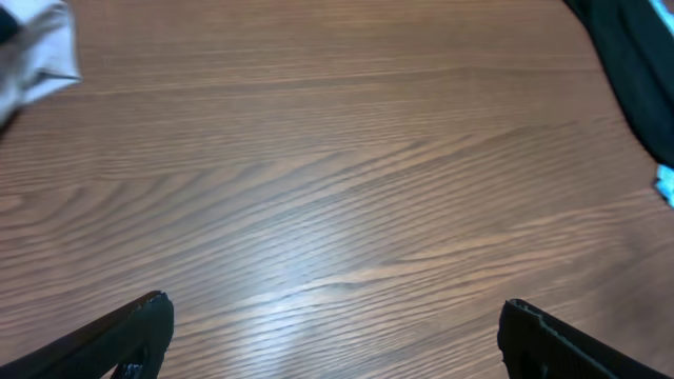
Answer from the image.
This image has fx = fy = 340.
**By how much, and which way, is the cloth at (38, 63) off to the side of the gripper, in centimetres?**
left 25.1

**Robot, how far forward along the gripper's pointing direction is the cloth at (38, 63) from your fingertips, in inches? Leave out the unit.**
9.1

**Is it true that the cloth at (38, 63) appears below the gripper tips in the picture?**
no

